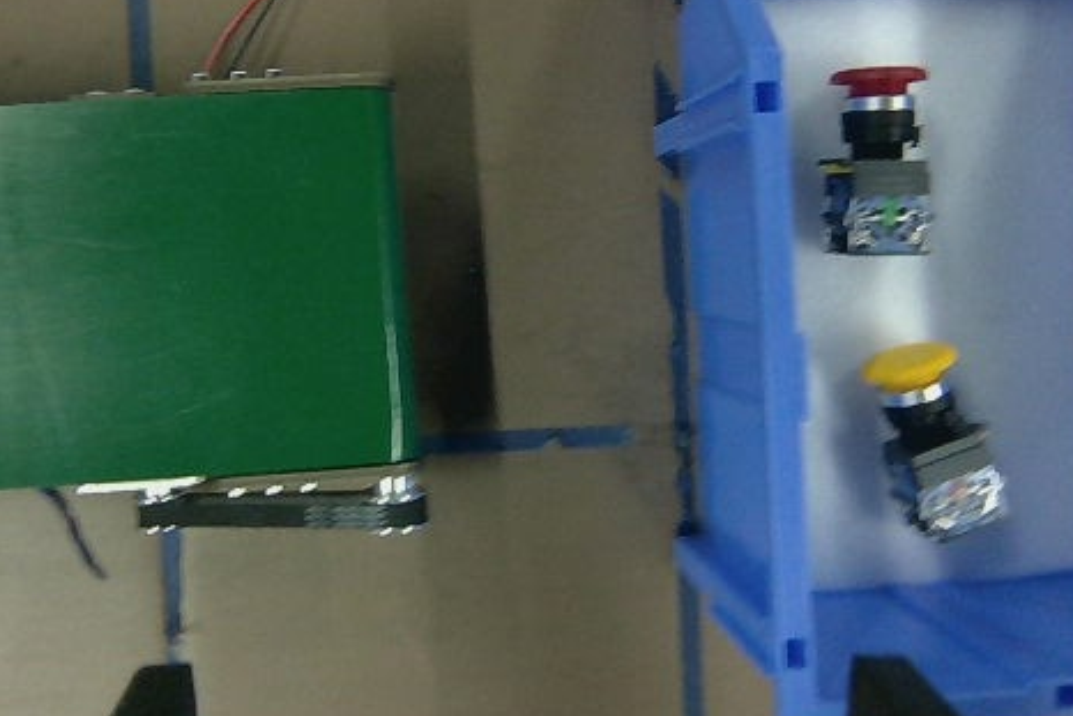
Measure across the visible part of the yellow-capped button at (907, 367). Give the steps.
Physical size ~ 3.8 cm
Edge pixels: (862, 377), (957, 358)
Size in pixels = sqrt((957 - 862)**2 + (377 - 358)**2) = 97 px
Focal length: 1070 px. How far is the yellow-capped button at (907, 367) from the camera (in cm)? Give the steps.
Distance from the camera = focal length * physical size / size in pixels = 1070 * 3.8 / 97 = 41.9 cm
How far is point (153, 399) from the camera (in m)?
0.420
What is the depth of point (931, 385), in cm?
44.1
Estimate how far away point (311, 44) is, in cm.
48.6
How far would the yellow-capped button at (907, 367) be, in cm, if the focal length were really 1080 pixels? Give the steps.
Distance from the camera = focal length * physical size / size in pixels = 1080 * 3.8 / 97 = 42.3 cm
